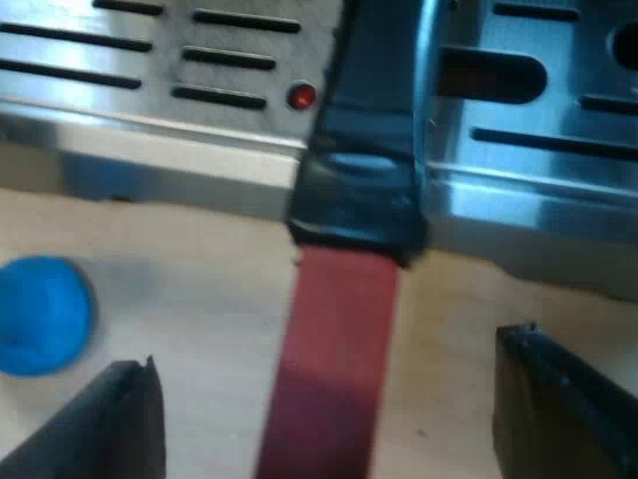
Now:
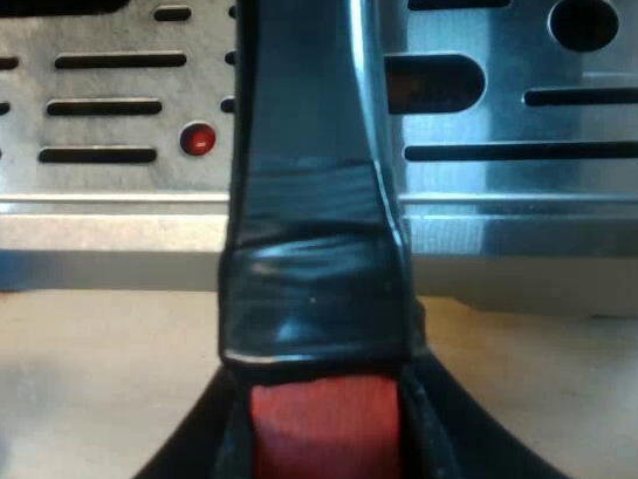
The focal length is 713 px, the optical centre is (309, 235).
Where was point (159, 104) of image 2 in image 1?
[273, 63]
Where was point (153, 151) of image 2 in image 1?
[264, 101]
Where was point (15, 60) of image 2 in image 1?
[161, 8]
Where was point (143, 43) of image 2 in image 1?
[267, 10]
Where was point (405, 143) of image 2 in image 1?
[470, 123]
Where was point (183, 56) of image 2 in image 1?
[298, 25]
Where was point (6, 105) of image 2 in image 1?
[149, 45]
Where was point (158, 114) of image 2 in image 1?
[272, 70]
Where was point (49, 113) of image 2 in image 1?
[184, 56]
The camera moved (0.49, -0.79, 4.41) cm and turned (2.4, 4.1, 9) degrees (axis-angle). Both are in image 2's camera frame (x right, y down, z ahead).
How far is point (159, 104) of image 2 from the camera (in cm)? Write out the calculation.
In image 1: (273, 63)
Lens distortion: small
With the camera's turn undone = (273, 63) rotated by (-2.4, -4.1, -9) degrees = (198, 105)
Parallax in x = 198 - 159 = 39 px
Pixels from centre = 198 - 309 = -111 px
Depth = (focal length * move right - pixels from centre * move ahead) / parallax = (713 * 0.49 - (-111) * 4.41) / 39 = (349.37 - (-489.51)) / 39 = 838.88 / 39 = 21.5 cm
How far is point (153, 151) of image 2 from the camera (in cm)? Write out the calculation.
In image 1: (264, 101)
Lens distortion: small
With the camera's turn undone = (264, 101) rotated by (-2.4, -4.1, -9) degrees = (195, 143)
Parallax in x = 195 - 153 = 42 px
Pixels from centre = 195 - 309 = -114 px
Depth = (focal length * move right - pixels from centre * move ahead) / parallax = (713 * 0.49 - (-114) * 4.41) / 42 = (349.37 - (-502.74)) / 42 = 852.11 / 42 = 20.3 cm
